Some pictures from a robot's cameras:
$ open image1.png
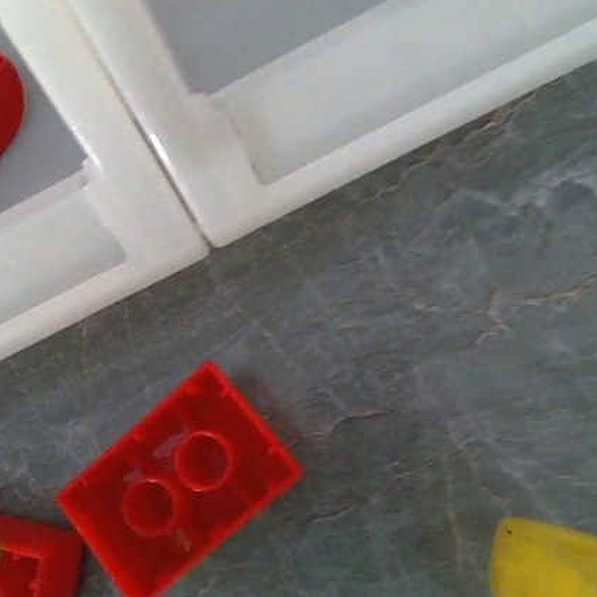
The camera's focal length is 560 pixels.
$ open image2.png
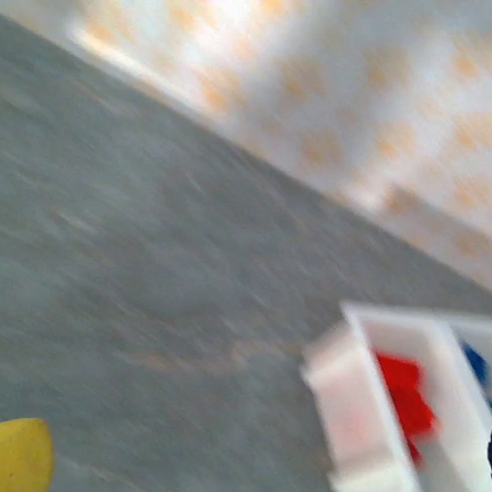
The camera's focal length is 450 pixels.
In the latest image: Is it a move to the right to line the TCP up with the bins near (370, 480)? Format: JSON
{"result": true}
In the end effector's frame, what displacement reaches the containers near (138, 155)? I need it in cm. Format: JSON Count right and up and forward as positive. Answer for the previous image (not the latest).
{"right_cm": -1.9, "up_cm": 5.8, "forward_cm": 3.6}
